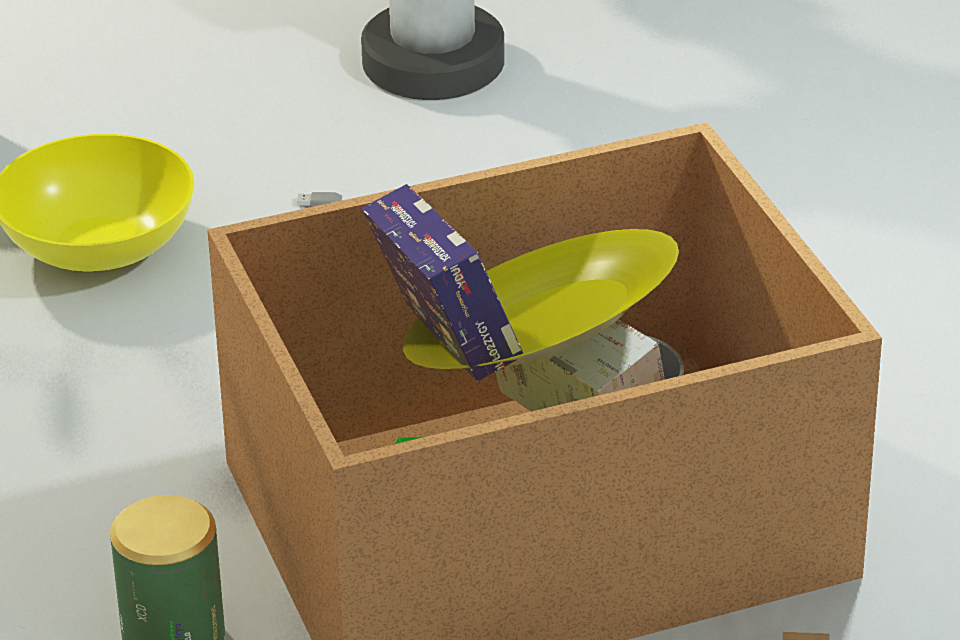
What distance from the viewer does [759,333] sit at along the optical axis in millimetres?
2270

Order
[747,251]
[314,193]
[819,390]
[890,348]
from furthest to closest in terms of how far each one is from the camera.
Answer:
[314,193], [890,348], [747,251], [819,390]

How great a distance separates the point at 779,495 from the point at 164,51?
945 mm

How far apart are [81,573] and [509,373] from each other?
0.35m

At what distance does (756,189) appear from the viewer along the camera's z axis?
223.0 cm

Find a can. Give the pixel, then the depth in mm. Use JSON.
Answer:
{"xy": [167, 570], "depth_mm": 2074}

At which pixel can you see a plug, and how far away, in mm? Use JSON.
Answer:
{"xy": [318, 198], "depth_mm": 2609}

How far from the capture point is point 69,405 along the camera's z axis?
7.840ft

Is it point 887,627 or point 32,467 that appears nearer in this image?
point 887,627

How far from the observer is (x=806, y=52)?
110.67 inches

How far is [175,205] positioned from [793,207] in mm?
535

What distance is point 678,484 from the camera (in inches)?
82.21

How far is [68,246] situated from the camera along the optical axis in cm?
247.2

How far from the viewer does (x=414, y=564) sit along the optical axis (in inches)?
80.41

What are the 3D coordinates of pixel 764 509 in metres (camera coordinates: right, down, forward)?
(0.202, 0.135, 2.132)

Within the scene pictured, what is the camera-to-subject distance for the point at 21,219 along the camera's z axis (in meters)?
2.57

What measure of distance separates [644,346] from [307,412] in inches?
11.15

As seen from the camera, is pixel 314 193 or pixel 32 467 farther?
pixel 314 193

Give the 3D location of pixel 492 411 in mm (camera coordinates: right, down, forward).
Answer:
(10, 72, 2371)
